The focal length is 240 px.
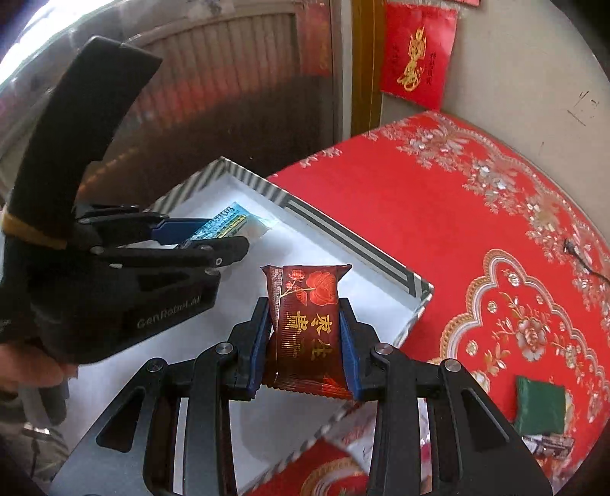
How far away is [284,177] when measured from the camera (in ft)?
0.814

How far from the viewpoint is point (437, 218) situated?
20.1cm

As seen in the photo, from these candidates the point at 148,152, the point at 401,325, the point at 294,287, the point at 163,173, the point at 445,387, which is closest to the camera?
the point at 445,387

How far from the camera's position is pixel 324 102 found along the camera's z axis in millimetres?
474

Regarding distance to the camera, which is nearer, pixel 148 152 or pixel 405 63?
pixel 148 152

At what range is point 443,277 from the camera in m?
0.165

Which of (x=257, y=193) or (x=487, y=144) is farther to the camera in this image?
(x=487, y=144)

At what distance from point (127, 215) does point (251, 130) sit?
13.94 inches

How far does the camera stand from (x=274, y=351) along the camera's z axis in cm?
10.1

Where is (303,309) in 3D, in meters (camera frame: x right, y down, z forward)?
(0.001, 0.028, 0.110)

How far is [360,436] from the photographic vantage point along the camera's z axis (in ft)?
0.318

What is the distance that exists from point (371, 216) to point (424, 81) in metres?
0.408

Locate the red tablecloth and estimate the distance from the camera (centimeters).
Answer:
(439, 214), 20.4 centimeters

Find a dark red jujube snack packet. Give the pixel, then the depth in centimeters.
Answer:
(305, 324), 10.5 centimeters

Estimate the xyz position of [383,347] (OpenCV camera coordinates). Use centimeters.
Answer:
(3.0, 3.6, 7.7)

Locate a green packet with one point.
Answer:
(540, 408)

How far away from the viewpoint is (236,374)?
0.223 ft

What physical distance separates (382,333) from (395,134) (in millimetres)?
289

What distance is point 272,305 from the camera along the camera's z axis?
11.2cm

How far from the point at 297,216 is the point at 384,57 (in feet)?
1.694
